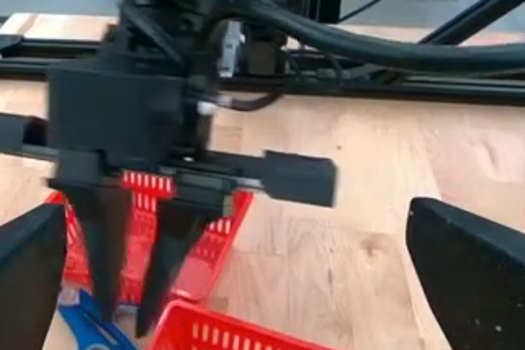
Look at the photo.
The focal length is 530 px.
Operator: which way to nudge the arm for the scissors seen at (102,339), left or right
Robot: left
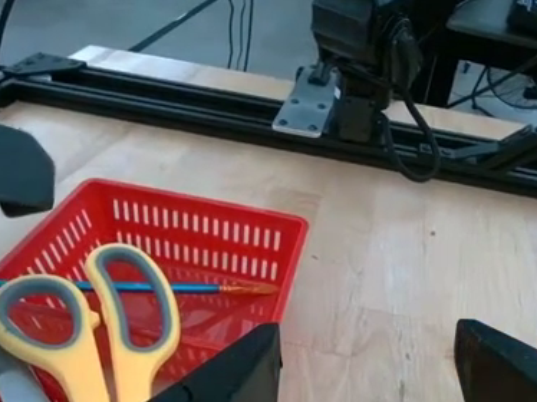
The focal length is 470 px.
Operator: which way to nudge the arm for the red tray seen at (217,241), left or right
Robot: left
